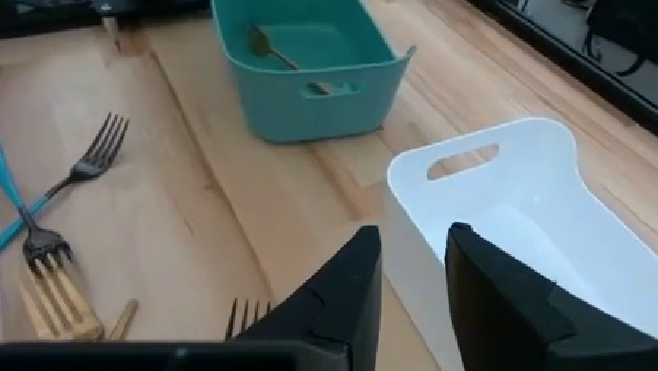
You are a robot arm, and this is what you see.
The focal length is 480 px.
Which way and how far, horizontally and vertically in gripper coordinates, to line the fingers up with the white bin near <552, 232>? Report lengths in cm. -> Right 11.8 cm, down 11.2 cm.
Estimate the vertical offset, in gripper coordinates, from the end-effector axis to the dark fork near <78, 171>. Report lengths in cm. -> Down 6.9 cm.
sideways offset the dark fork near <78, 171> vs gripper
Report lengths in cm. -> Left 21.9 cm.
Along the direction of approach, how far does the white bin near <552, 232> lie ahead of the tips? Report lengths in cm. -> Roughly 20.4 cm.
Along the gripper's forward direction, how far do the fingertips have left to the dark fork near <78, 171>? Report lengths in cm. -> Roughly 21.3 cm.
